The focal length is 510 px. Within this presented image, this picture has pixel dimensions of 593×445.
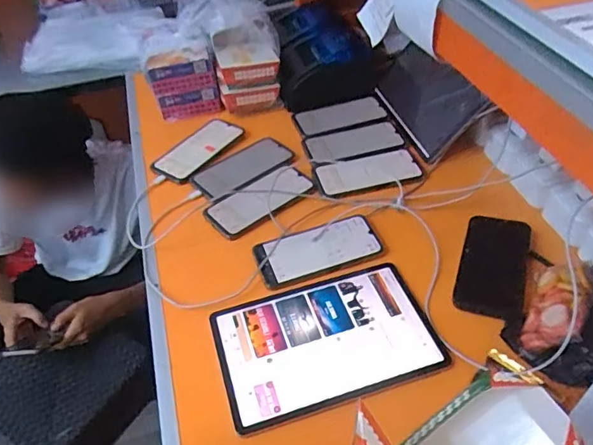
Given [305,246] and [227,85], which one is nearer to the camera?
[305,246]

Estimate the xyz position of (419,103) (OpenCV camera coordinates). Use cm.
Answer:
(21.4, -20.6, 88.4)

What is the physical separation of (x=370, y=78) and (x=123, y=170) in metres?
0.569

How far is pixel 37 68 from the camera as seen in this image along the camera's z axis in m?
1.088

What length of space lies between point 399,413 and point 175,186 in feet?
1.640

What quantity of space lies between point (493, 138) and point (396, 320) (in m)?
0.376

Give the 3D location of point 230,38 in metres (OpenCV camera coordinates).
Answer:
(-0.122, -0.342, 0.945)

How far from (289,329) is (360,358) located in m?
0.094

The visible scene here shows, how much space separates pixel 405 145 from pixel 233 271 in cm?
36.4

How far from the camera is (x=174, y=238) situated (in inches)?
28.56

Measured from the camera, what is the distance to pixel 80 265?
1.331 metres

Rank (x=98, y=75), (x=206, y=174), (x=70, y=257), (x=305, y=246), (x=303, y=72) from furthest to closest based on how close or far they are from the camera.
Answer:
(x=70, y=257) > (x=98, y=75) > (x=303, y=72) > (x=206, y=174) > (x=305, y=246)

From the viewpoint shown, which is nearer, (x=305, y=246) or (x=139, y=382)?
(x=305, y=246)

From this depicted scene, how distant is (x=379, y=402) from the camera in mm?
557

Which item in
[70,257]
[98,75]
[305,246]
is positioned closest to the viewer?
[305,246]

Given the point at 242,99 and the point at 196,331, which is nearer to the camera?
the point at 196,331

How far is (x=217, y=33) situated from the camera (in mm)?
943

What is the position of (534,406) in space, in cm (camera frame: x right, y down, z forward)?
(18.4, 14.2, 39.4)

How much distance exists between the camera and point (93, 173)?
111.2cm

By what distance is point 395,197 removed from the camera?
76.8 centimetres

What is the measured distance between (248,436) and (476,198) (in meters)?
0.439

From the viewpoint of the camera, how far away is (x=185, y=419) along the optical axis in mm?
547

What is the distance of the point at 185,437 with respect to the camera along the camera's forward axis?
53.4 centimetres
